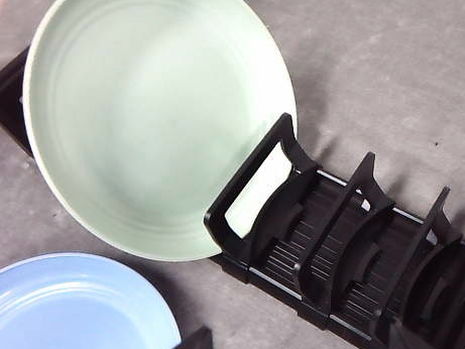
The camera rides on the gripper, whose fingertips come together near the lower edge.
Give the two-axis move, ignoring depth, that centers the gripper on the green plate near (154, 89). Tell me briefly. Translate 10.3 cm left and 4.9 cm up.
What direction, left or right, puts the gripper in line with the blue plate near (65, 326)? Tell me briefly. Left, as far as I can tell.
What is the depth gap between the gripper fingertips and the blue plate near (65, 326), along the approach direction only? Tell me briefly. 19.0 cm forward.
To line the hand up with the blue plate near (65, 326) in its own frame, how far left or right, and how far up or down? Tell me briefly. Move 17.6 cm left and 11.8 cm down.
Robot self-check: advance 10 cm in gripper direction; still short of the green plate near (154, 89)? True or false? true
